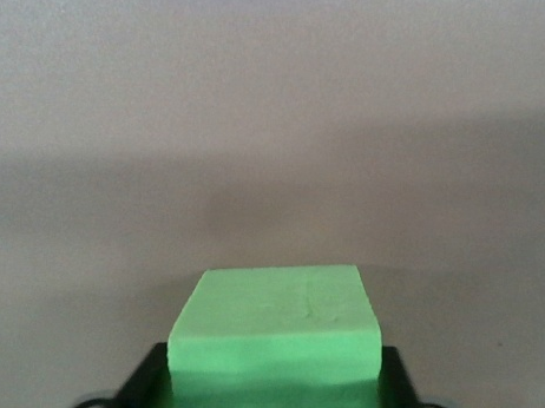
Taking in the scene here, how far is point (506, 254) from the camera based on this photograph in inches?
6.76

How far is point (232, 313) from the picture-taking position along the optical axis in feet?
0.460

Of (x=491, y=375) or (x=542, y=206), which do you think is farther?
(x=491, y=375)

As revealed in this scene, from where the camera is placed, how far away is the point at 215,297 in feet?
0.500

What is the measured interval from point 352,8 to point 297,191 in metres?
0.065

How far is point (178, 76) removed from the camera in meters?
0.157

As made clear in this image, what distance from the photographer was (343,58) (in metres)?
0.152

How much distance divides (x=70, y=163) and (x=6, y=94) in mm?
30

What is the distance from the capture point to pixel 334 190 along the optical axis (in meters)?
0.167

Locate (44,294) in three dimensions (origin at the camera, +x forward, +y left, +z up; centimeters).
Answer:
(18.7, 9.1, -3.6)

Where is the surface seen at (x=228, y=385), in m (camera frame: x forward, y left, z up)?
(0.127, 0.012, -0.050)

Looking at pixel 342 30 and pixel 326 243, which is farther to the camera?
pixel 326 243

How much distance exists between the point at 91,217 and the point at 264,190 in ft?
0.217

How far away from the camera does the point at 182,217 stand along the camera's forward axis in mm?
174

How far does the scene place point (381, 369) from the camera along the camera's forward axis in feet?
0.455

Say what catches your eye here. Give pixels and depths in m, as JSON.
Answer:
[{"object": "green block", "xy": [277, 330], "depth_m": 0.127}]

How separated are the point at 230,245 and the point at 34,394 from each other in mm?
113

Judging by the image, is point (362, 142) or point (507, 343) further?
point (507, 343)
